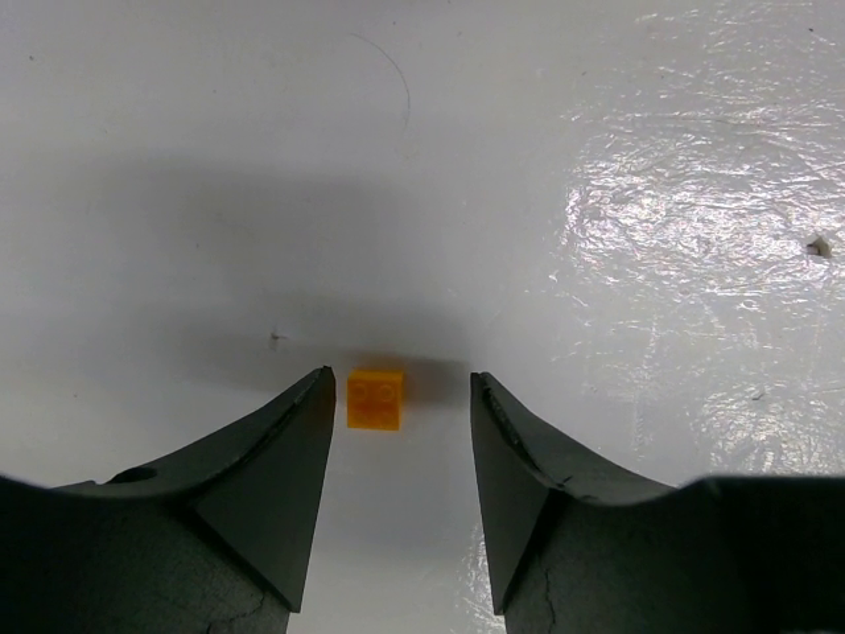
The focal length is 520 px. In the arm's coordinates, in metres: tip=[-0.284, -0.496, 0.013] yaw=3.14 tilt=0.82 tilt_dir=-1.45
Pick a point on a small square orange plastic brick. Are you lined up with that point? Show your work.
Small square orange plastic brick: pixel (374, 390)
Going straight down, the gripper lands at: (400, 381)
Error right in the picture: about -0.008 m
Error up in the picture: about -0.002 m
Picture right, in the arm's axes = (cos(yaw), sin(yaw)) = (cos(3.14), sin(3.14)) = (-1.000, 0.002)
Picture up, in the arm's axes = (-sin(yaw), cos(yaw)) = (-0.002, -1.000)
Move = error right * picture right + error up * picture up = -0.008 * (-1.000, 0.002) + (-0.002) * (-0.002, -1.000) = (0.008, 0.002) m
Goal = tip + move = (-0.284, -0.496) + (0.008, 0.002) = (-0.276, -0.494) m
Length of the move = sqrt(0.008^2 + 0.002^2) = 0.008 m
Lined up (within 0.02 m)? 0.008 < 0.02, so yes
